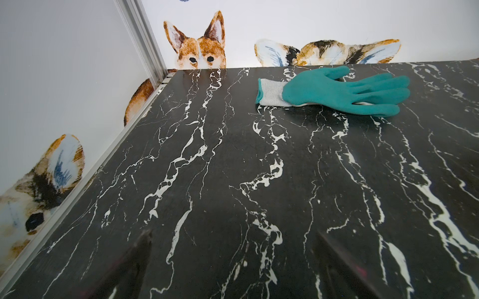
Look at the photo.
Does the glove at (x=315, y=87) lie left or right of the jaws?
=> right
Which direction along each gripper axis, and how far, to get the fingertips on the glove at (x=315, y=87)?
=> right: 12.8 cm; up: 4.6 cm; forward: 21.3 cm
